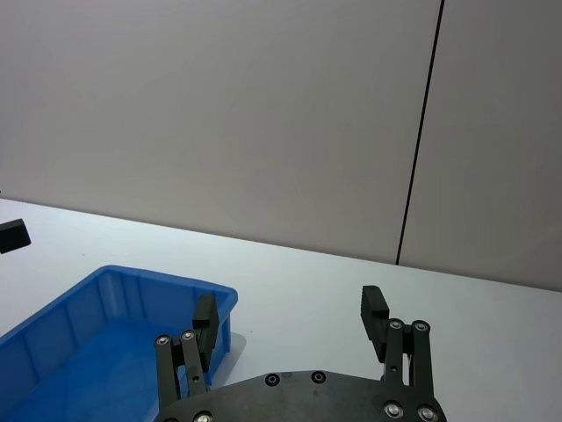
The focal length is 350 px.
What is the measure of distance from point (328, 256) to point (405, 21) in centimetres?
36.7

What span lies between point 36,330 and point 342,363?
31.5cm

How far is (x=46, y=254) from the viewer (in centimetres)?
57.6

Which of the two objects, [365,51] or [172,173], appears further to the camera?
[172,173]

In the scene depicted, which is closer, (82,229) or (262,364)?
(262,364)

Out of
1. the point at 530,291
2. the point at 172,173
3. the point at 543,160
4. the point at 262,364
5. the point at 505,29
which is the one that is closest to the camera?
the point at 262,364

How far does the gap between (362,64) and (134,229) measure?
0.495 m

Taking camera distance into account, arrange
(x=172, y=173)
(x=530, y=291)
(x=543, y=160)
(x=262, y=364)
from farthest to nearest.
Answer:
(x=172, y=173) → (x=530, y=291) → (x=543, y=160) → (x=262, y=364)

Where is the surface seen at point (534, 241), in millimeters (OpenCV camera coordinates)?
(375, 44, 503)

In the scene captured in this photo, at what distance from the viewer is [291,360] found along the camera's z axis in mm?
385

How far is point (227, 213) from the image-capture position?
2.097ft

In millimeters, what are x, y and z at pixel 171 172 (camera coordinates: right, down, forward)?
(-198, -71, 637)

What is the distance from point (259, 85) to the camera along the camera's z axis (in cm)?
53.9

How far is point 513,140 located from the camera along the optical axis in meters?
0.463

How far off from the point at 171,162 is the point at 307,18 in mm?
332

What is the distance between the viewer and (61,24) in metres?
0.581

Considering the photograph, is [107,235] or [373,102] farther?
[107,235]

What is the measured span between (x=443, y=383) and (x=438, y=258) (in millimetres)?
243

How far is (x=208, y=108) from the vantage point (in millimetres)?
574

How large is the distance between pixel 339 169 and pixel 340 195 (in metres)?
0.045

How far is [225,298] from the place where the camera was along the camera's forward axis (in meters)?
0.380

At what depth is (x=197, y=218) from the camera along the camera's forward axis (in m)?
0.662

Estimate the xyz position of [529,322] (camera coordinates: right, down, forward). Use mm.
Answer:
(328, 145, 447)
